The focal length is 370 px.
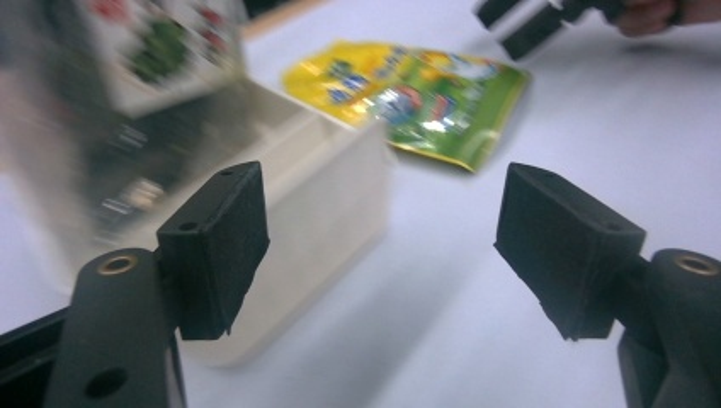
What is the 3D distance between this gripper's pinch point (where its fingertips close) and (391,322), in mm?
100

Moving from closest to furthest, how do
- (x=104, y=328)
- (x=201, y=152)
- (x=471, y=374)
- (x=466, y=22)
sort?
1. (x=104, y=328)
2. (x=471, y=374)
3. (x=201, y=152)
4. (x=466, y=22)

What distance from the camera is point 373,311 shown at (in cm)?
18.9

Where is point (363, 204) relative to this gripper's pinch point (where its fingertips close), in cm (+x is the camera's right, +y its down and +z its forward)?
(-0.4, 0.5, 7.9)

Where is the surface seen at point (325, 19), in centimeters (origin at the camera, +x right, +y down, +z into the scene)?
(-4.4, -23.4, 46.6)

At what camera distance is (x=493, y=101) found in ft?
0.871

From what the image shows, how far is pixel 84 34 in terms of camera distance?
140 millimetres

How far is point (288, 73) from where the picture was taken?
1.138ft

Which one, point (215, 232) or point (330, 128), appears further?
point (330, 128)

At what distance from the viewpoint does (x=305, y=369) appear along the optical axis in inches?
6.80

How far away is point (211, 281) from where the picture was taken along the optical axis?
0.076 metres

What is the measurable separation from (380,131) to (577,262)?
0.348 ft

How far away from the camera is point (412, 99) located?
281 mm

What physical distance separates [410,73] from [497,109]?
0.081 meters

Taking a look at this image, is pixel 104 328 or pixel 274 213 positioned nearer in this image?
pixel 104 328

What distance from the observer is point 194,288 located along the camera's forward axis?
0.076 meters

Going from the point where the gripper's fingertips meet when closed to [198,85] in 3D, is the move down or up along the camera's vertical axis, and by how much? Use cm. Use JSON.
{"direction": "up", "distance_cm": 5.6}

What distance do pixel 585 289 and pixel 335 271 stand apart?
138 millimetres

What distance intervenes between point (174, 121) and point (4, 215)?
21.2cm

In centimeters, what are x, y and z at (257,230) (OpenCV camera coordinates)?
(-2.8, 0.7, 10.1)

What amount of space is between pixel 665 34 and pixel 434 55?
0.226m

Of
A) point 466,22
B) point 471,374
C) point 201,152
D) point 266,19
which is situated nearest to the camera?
point 471,374

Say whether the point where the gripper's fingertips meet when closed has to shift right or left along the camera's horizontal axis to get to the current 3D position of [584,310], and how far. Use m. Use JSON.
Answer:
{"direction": "right", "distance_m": 0.042}

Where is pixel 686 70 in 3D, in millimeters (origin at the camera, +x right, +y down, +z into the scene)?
(268, -110, 302)

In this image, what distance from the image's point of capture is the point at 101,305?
0.203 ft

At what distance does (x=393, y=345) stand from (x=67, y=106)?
176mm

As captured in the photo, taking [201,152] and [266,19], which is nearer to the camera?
[201,152]
